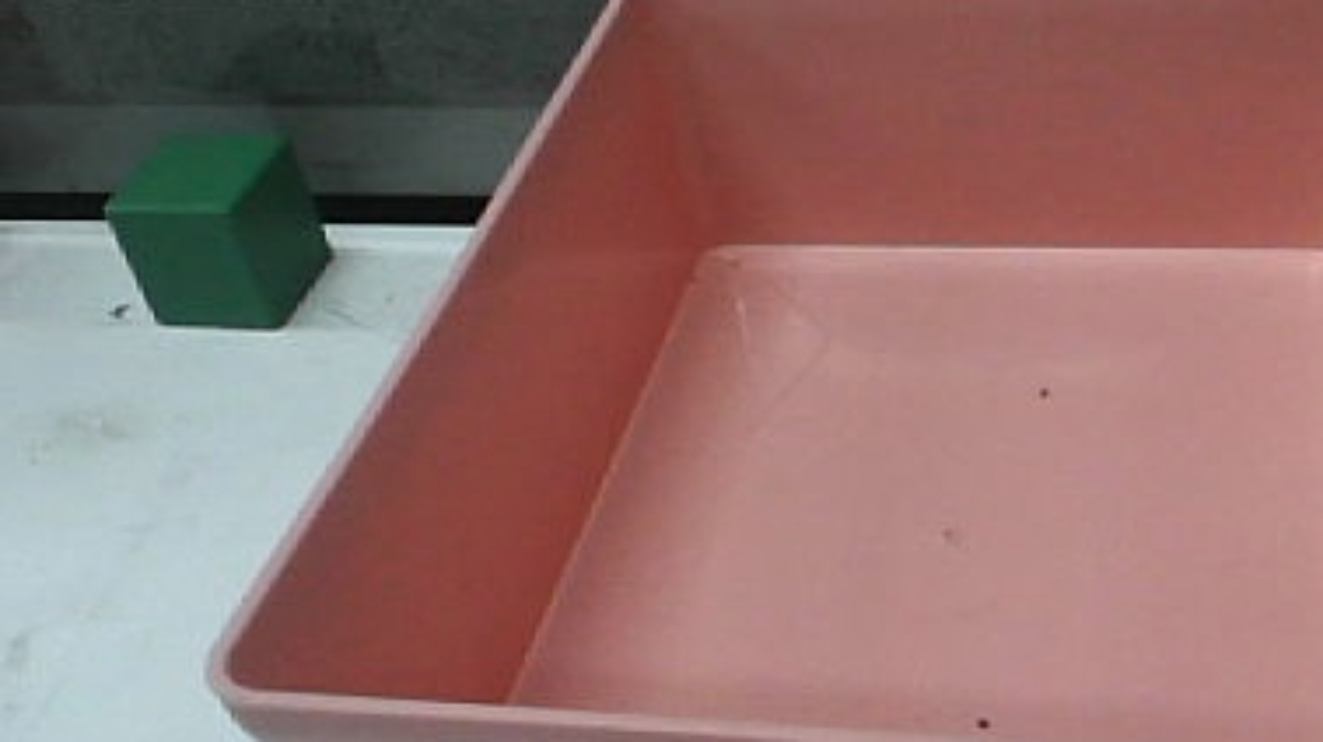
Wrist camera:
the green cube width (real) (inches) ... 2.6
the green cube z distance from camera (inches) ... 22.9
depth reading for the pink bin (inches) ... 20.7
